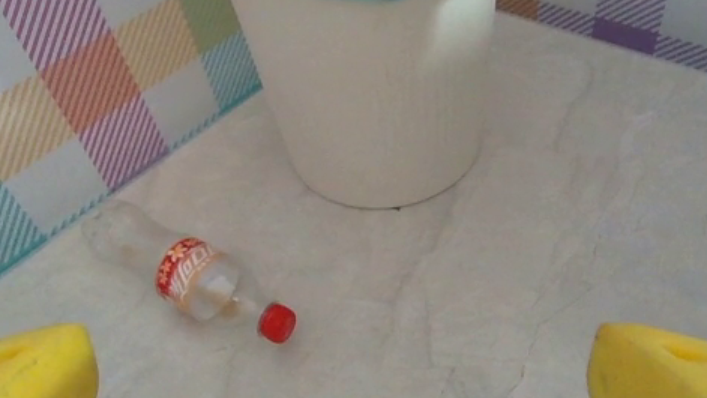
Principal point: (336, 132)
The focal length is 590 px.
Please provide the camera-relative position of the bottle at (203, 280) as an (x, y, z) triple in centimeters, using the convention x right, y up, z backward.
(-11.6, -12.8, -51.1)
